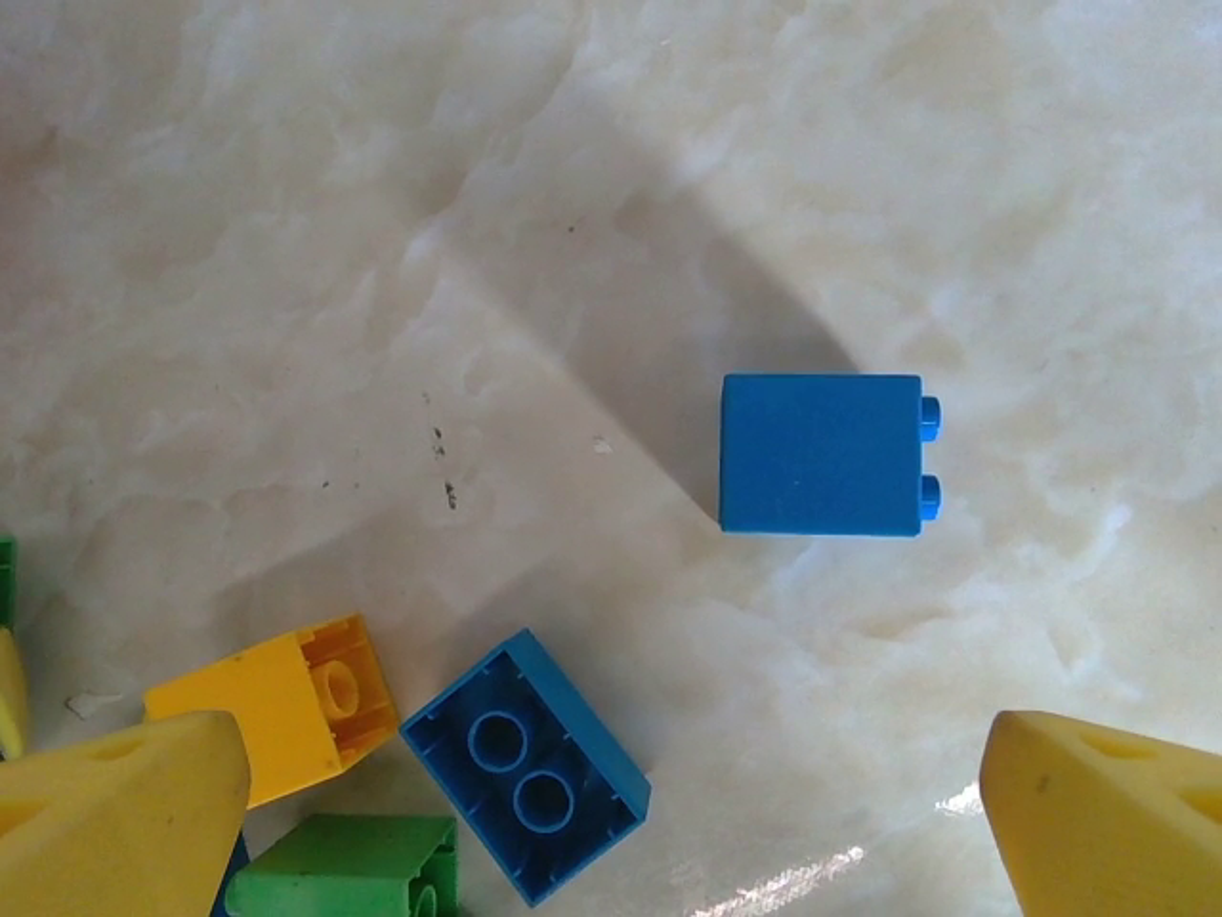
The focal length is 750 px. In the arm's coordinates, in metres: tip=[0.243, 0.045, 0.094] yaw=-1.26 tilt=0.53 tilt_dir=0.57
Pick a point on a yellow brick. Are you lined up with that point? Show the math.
Yellow brick: at (308, 696)
Going straight down, the gripper lands at: (668, 637)
Offset right in the picture ~ -0.073 m
Offset up in the picture ~ -0.009 m
Picture right, in the arm's axes = (cos(yaw), sin(yaw)) = (cos(-1.26), sin(-1.26)) = (0.306, -0.952)
Picture up, in the arm's axes = (-sin(yaw), cos(yaw)) = (0.952, 0.306)
Move = offset right * picture right + offset up * picture up = -0.073 * (0.306, -0.952) + (-0.009) * (0.952, 0.306) = (-0.031, 0.067) m
Goal = tip + move = (0.243, 0.045) + (-0.031, 0.067) = (0.212, 0.112) m
Distance to move = sqrt((-0.031)**2 + 0.067**2) = 0.074 m
Lined up (within 0.02 m)? 0.074 >= 0.02, so no
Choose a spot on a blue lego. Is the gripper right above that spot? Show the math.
Blue lego: at (516, 746)
Going straight down, the gripper lands at: (668, 637)
Offset right in the picture ~ -0.032 m
Offset up in the picture ~ -0.022 m
Picture right, in the arm's axes = (cos(yaw), sin(yaw)) = (cos(-1.26), sin(-1.26)) = (0.306, -0.952)
Picture up, in the arm's axes = (-sin(yaw), cos(yaw)) = (0.952, 0.306)
Move = offset right * picture right + offset up * picture up = -0.032 * (0.306, -0.952) + (-0.022) * (0.952, 0.306) = (-0.031, 0.024) m
Goal = tip + move = (0.243, 0.045) + (-0.031, 0.024) = (0.212, 0.069) m
Distance to move = sqrt((-0.031)**2 + 0.024**2) = 0.039 m
Lined up (within 0.02 m)? 0.039 >= 0.02, so no
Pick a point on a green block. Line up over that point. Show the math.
Green block: at (340, 864)
Going straight down, the gripper lands at: (668, 637)
Offset right in the picture ~ -0.069 m
Offset up in the picture ~ -0.046 m
Picture right, in the arm's axes = (cos(yaw), sin(yaw)) = (cos(-1.26), sin(-1.26)) = (0.306, -0.952)
Picture up, in the arm's axes = (-sin(yaw), cos(yaw)) = (0.952, 0.306)
Move = offset right * picture right + offset up * picture up = -0.069 * (0.306, -0.952) + (-0.046) * (0.952, 0.306) = (-0.065, 0.052) m
Goal = tip + move = (0.243, 0.045) + (-0.065, 0.052) = (0.178, 0.097) m
Distance to move = sqrt((-0.065)**2 + 0.052**2) = 0.083 m
Lined up already (within 0.02 m)? 0.083 >= 0.02, so no
